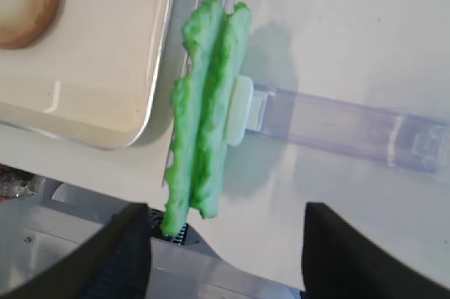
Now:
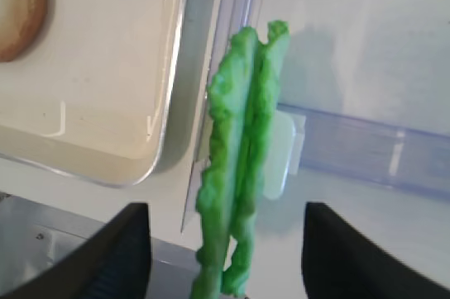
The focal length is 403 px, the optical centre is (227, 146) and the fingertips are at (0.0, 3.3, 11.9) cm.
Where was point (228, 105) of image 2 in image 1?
[196, 39]
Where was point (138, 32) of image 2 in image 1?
[132, 25]
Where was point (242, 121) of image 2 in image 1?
[208, 59]
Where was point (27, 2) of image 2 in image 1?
out of view
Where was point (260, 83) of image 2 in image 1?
[223, 37]
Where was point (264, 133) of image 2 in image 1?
[224, 67]
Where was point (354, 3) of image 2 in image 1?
[307, 3]
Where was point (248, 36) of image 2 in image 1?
[215, 2]
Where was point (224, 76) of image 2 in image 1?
[195, 22]
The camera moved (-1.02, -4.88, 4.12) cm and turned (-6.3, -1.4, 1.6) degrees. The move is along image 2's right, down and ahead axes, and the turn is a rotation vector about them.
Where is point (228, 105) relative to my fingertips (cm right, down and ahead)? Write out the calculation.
In image 1: (196, 39)
Lens distortion: small
Corrected for the turn = (196, 39) rotated by (6.3, 1.4, -1.6) degrees = (201, -9)
Parallax in y = -9 − 105 = -114 px
Pixels from centre = -9 − 146 = -155 px
Depth = (focal length × move down − pixels from centre × move ahead) ÷ parallax = (403 × (-4.88) − (-155) × 4.12) ÷ (-114) = (-1966.64 − (-638.6)) ÷ (-114) = -1328.04 ÷ (-114) = 11.6 cm
Right of the camera = (x − centre x) × depth ÷ focal length = (228 − 227) × 11.6 ÷ 403 = 0.0 cm
Down from the camera = (y − centre y) × depth ÷ focal length = (105 − 146) × 11.6 ÷ 403 = -1.2 cm
From the fingertips = (right, down, depth) − fingertips = (0.0, -1.2, 11.6) − (0.0, 3.3, 11.9) = (0.0, -4.5, -0.3) cm
If I closed now, would that point be between the fingertips? no
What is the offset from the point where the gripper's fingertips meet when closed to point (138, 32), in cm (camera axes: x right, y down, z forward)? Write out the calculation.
In image 1: (132, 25)
Lens distortion: small
Corrected for the turn = (132, 25) rotated by (6.3, 1.4, -1.6) degrees = (135, -22)
Parallax in y = -22 − 32 = -54 px
Pixels from centre = -22 − 146 = -168 px
Depth = (focal length × move down − pixels from centre × move ahead) ÷ parallax = (403 × (-4.88) − (-168) × 4.12) ÷ (-54) = (-1966.64 − (-692.16)) ÷ (-54) = -1274.48 ÷ (-54) = 23.6 cm
Right of the camera = (x − centre x) × depth ÷ focal length = (138 − 227) × 23.6 ÷ 403 = -5.2 cm
Down from the camera = (y − centre y) × depth ÷ focal length = (32 − 146) × 23.6 ÷ 403 = -6.7 cm
From the fingertips = (right, down, depth) − fingertips = (-5.2, -6.7, 23.6) − (0.0, 3.3, 11.9) = (-5.2, -10.0, 11.7) cm
If I closed now, would that point be between the fingertips? no
